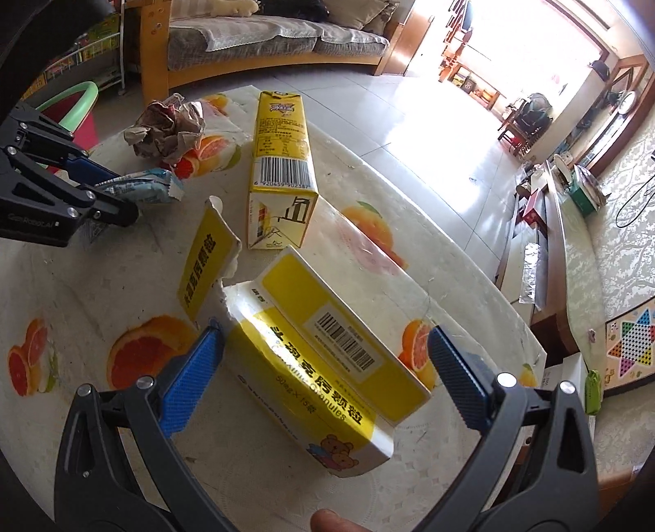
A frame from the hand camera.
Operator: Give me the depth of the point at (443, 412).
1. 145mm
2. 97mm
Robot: 1
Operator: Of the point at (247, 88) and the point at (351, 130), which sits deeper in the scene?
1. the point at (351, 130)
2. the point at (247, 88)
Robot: 1
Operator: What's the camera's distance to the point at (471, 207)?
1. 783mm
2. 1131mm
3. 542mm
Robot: 2
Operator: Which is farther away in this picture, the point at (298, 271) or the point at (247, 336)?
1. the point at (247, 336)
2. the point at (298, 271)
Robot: 2
